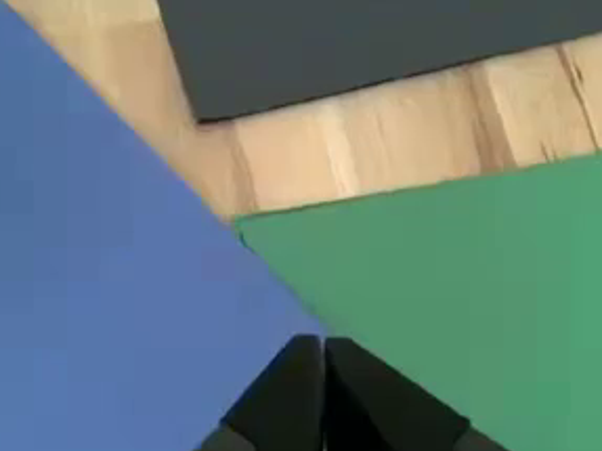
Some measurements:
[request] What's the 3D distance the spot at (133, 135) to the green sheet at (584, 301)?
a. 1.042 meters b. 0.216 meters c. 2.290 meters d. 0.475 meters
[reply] b. 0.216 meters
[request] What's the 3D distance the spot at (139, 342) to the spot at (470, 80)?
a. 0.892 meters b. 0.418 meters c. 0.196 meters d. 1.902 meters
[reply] c. 0.196 meters
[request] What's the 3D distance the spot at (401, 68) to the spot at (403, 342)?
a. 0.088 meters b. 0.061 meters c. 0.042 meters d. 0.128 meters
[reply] d. 0.128 meters
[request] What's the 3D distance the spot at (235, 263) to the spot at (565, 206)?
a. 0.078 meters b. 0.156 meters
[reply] b. 0.156 meters
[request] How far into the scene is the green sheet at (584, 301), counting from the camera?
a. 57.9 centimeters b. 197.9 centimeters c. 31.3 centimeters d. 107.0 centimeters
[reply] c. 31.3 centimeters
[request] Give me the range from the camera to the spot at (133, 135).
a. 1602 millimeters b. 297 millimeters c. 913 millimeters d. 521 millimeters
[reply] b. 297 millimeters
